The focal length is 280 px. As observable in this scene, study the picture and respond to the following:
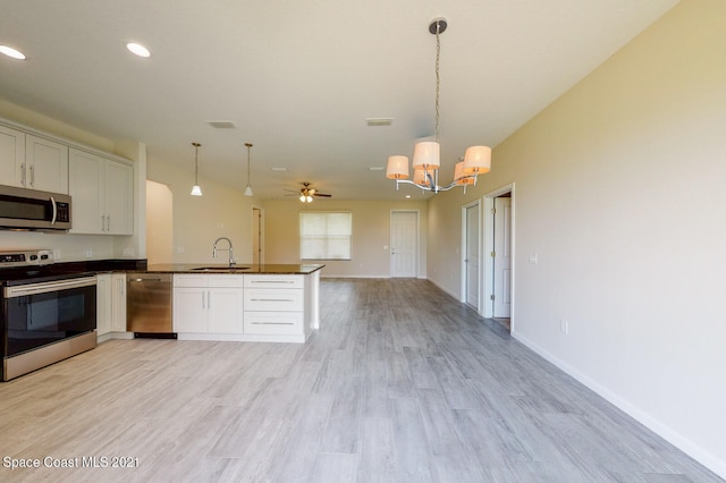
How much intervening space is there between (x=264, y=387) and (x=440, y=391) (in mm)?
1554

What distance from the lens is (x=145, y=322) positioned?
3.63 metres

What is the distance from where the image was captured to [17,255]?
115 inches

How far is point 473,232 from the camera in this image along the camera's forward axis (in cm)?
547

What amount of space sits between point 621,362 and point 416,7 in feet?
9.77

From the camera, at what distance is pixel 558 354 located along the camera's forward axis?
2.86 meters

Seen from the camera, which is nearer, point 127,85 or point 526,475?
point 526,475

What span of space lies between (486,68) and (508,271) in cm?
341

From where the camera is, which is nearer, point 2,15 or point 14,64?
point 2,15

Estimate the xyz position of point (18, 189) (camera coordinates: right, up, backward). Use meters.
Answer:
(-3.45, 0.52, -2.77)

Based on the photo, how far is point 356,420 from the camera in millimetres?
2020

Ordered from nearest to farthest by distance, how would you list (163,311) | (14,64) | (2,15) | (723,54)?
(723,54) → (2,15) → (14,64) → (163,311)

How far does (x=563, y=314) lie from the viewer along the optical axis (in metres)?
2.80

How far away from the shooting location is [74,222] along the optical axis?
3316 mm

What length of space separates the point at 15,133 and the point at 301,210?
22.4ft

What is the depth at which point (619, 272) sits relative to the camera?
2.18 metres

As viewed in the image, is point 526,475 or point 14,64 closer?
point 526,475

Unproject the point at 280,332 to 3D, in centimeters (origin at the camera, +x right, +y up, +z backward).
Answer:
(-106, -118, -357)

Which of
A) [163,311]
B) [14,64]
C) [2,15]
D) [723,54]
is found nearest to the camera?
[723,54]

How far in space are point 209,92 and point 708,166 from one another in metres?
3.85

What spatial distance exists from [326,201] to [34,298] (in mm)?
7202

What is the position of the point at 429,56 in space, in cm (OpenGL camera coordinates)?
(52, 146, -218)

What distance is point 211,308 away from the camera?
3.60 metres
